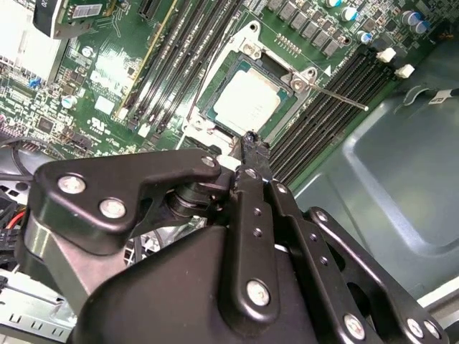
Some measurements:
- Looking at this photo, which side of the thin locking lever holds the cpu, right or left?
[A] left
[B] right
- [A] left
- If arms enter from the left and right edges of the photo and the nearer arm always does the grasp, should the left arm take the thin locking lever?
[A] yes
[B] no
- [B] no
